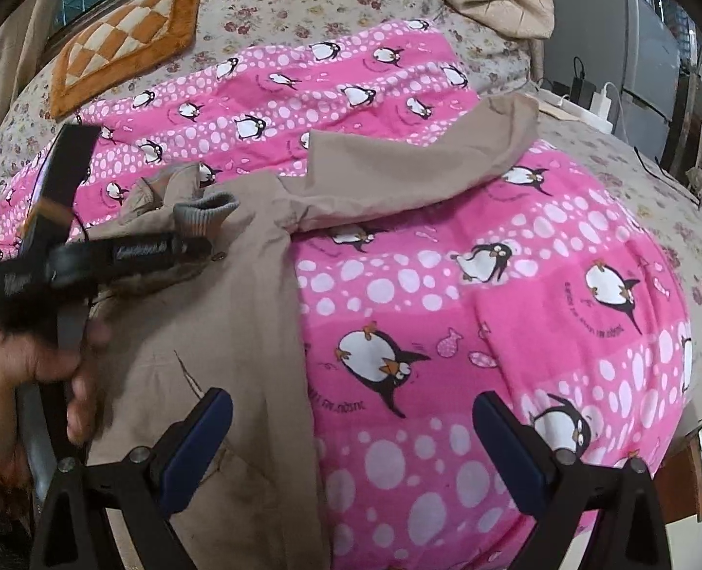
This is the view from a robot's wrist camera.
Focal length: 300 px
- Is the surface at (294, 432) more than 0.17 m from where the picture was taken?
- No
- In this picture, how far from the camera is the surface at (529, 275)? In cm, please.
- It's 18.0 cm away.
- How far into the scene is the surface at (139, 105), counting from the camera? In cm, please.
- It's roughly 37.3 cm from the lens.
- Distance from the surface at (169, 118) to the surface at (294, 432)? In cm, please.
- 54.0 cm
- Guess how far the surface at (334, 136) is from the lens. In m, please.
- It's roughly 0.301 m from the lens.
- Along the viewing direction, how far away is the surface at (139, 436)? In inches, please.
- Close to 5.0 in.
